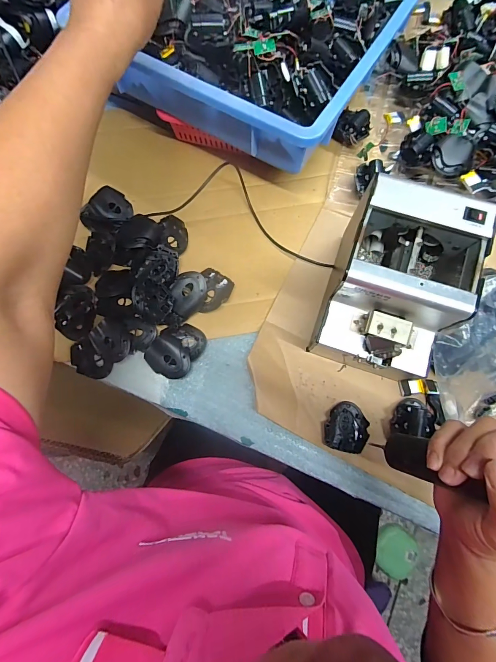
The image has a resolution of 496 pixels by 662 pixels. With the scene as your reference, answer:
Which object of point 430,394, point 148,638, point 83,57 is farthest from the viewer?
point 430,394

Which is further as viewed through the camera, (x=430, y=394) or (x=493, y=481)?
(x=430, y=394)

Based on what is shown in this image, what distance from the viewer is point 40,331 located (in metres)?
0.234

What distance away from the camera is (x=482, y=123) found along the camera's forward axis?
460mm

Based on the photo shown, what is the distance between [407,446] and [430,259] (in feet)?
0.739

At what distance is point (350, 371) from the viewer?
0.439 meters

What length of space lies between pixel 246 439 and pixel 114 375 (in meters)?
0.193

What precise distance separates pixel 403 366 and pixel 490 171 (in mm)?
330

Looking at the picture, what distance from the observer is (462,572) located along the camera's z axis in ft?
0.885

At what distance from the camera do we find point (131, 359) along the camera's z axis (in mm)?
445

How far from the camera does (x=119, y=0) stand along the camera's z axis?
0.819 feet

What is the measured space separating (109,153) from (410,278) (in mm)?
465

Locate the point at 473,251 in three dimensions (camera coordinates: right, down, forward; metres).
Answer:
(0.229, -0.081, 0.335)

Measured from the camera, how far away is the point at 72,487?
0.210 meters

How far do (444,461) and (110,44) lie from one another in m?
0.403

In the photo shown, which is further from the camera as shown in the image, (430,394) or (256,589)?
(430,394)

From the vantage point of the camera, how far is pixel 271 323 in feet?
1.478

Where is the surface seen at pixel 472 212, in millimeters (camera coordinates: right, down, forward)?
(219, -115, 322)

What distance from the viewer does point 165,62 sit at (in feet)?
1.309

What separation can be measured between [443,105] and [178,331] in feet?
1.631

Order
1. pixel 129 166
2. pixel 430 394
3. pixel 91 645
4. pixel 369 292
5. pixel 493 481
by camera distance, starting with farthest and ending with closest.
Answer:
pixel 129 166 > pixel 430 394 > pixel 369 292 > pixel 493 481 > pixel 91 645

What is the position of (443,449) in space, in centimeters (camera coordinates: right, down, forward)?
(14.7, 9.0, 24.9)

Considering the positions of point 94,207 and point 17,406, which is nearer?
point 17,406
